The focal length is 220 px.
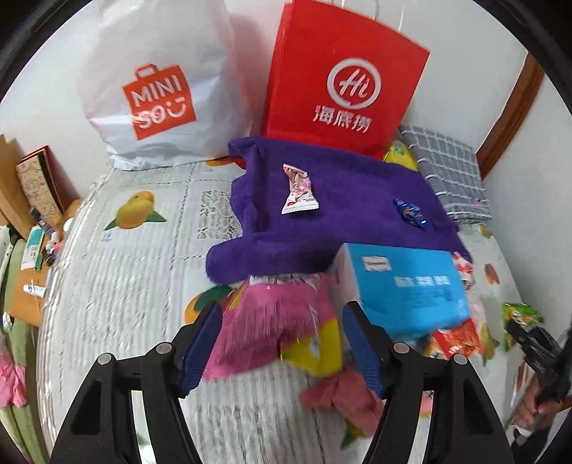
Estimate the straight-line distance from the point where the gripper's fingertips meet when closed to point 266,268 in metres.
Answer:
0.08

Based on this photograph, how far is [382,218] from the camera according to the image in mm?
299

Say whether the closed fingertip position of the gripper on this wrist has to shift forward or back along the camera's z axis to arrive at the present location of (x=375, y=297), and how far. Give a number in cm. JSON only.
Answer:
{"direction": "forward", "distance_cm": 2.7}

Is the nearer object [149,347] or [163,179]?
[149,347]

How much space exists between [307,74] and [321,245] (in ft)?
0.77

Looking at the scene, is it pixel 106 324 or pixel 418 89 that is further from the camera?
pixel 418 89

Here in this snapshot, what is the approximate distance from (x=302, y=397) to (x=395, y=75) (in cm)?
42.2

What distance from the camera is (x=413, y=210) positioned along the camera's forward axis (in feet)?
1.00

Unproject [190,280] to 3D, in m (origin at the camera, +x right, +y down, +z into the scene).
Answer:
(-0.088, 0.032, 0.198)

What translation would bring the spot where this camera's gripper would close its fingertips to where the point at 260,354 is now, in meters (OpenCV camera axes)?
(-0.013, 0.035, 0.001)

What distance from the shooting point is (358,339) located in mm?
87

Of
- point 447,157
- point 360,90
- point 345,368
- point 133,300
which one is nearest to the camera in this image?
point 345,368

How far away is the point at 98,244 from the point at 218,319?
21.2cm

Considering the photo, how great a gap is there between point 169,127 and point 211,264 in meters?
0.20

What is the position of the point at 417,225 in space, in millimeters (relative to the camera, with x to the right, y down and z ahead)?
(215, -36, 299)

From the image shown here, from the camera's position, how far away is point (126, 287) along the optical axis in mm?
178

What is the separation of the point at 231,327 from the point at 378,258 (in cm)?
13.2

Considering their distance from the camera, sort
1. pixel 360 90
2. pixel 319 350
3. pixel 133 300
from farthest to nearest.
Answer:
1. pixel 360 90
2. pixel 133 300
3. pixel 319 350

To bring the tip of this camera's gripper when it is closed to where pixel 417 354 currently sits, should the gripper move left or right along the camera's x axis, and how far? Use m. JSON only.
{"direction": "right", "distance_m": 0.052}

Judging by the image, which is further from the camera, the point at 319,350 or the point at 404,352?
the point at 319,350

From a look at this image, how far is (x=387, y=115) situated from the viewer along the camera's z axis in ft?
0.94

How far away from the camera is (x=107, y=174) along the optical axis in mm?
261

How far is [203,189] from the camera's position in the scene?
27.0 centimetres

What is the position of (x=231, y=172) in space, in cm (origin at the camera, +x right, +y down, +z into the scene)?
(-7.2, -10.8, 29.9)

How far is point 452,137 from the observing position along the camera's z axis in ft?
1.37

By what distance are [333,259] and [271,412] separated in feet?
0.49

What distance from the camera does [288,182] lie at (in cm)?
30.2
